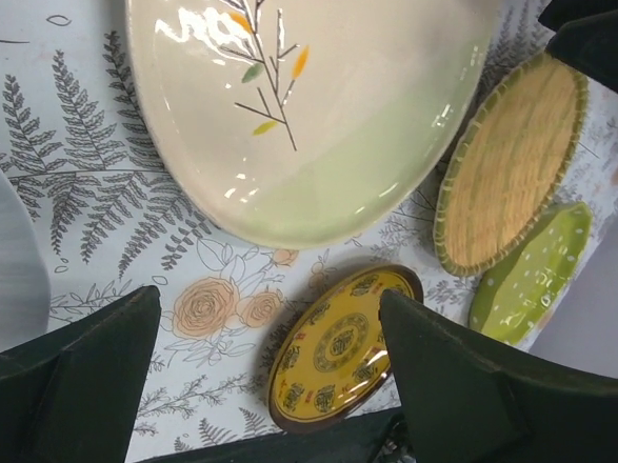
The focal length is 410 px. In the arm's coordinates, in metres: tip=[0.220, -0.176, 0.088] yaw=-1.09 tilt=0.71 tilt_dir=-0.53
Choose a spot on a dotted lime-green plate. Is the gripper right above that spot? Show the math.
Dotted lime-green plate: at (516, 293)
Where the gripper would land: (183, 227)
Error right in the image ≈ 0.389 m
Error up in the image ≈ -0.191 m
Image right, in the arm's axes = (cos(yaw), sin(yaw)) = (cos(-1.09), sin(-1.09)) = (0.462, -0.887)
Image up, in the arm's axes = (-sin(yaw), cos(yaw)) = (0.887, 0.462)
Move = error right × image right + error up × image up = 0.389 × (0.462, -0.887) + (-0.191) × (0.887, 0.462) = (0.010, -0.433) m
New position = tip + move = (0.220, -0.176) + (0.010, -0.433) = (0.230, -0.609) m
Distance to move = √(0.010² + (-0.433)²) = 0.433 m
Lined up (within 0.02 m)? 0.433 ≥ 0.02, so no
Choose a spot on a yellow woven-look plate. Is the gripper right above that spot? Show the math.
Yellow woven-look plate: at (514, 153)
Where the gripper would land: (183, 227)
Error right in the image ≈ 0.275 m
Error up in the image ≈ -0.006 m (as if seen from straight overhead; perspective puts the point's pixel above the landing spot)
Image right, in the arm's axes = (cos(yaw), sin(yaw)) = (cos(-1.09), sin(-1.09)) = (0.462, -0.887)
Image up, in the arm's axes = (-sin(yaw), cos(yaw)) = (0.887, 0.462)
Move = error right × image right + error up × image up = 0.275 × (0.462, -0.887) + (-0.006) × (0.887, 0.462) = (0.122, -0.247) m
New position = tip + move = (0.220, -0.176) + (0.122, -0.247) = (0.342, -0.423) m
Distance to move = √(0.122² + (-0.247)²) = 0.275 m
Lined up (within 0.02 m)? 0.275 ≥ 0.02, so no
